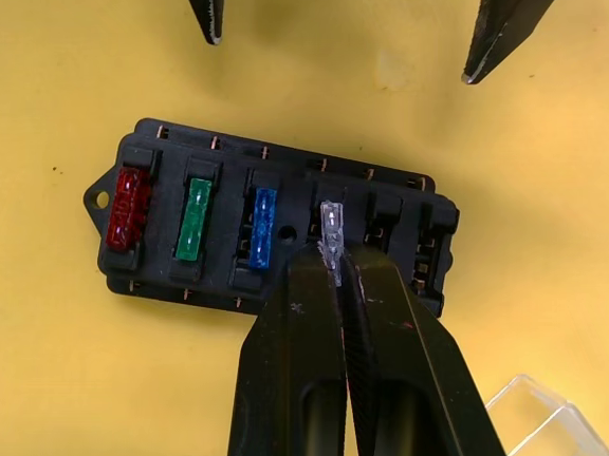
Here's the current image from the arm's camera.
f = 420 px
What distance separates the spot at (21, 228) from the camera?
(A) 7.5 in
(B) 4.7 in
B
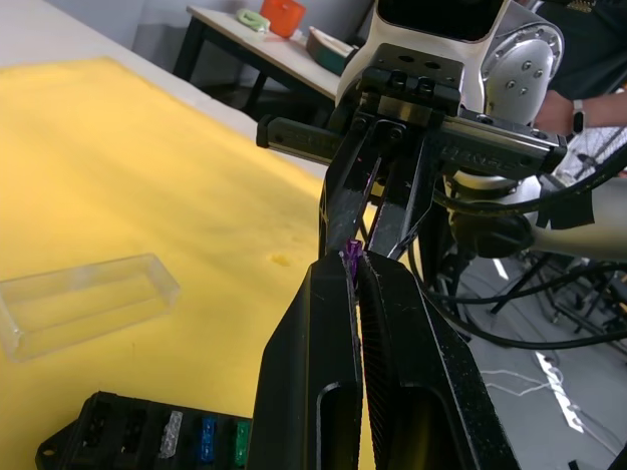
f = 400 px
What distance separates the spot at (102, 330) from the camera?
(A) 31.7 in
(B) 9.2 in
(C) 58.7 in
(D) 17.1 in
B
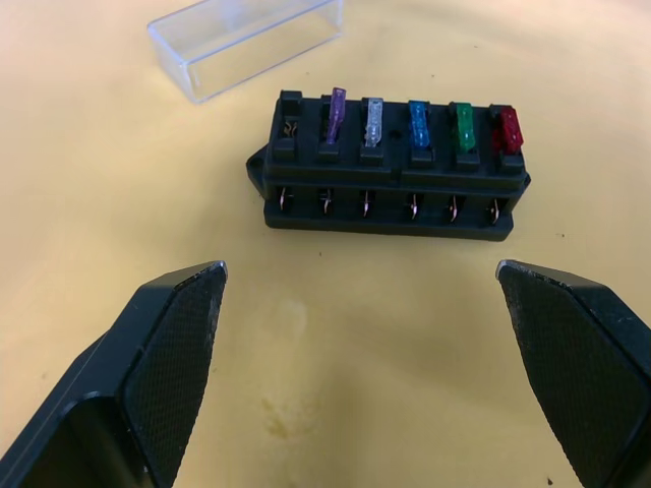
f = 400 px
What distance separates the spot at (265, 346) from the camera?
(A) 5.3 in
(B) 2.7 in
A
